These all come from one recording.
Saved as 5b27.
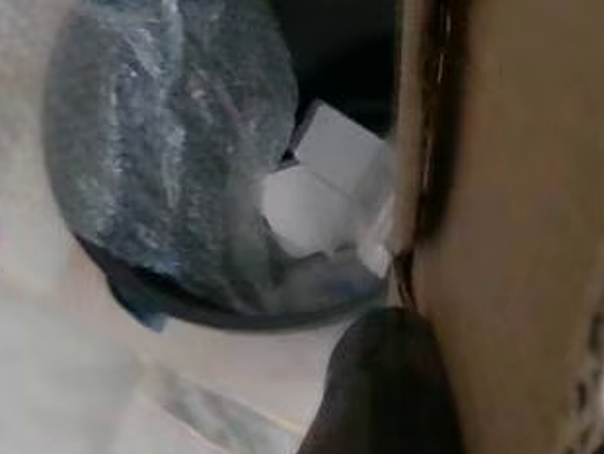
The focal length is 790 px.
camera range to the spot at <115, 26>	46.9 cm.
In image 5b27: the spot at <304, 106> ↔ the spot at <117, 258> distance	28.5 cm.
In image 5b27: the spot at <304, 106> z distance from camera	68.3 cm.
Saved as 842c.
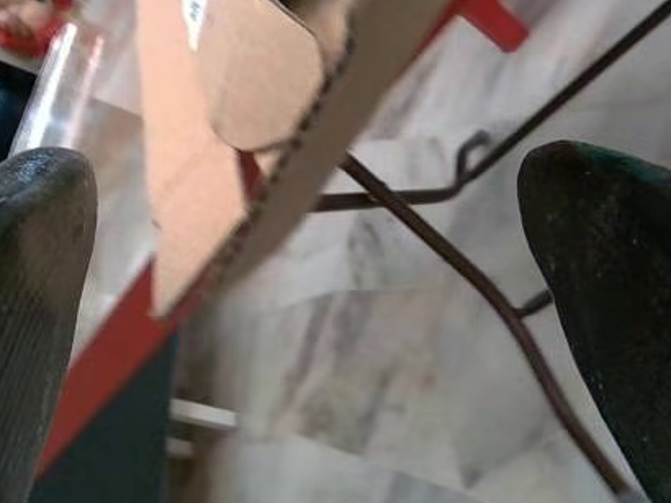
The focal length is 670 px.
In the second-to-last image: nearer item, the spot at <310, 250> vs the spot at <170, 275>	The spot at <170, 275>.
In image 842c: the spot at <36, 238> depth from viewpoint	7.0 cm.
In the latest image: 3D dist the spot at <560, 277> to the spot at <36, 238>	6.7 cm.
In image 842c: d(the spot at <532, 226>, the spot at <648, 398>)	3.2 cm.
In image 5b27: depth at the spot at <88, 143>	45.5 cm.
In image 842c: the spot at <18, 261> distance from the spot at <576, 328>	6.9 cm.
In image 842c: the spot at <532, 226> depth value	10.1 cm.
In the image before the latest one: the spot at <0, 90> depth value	47.2 cm.
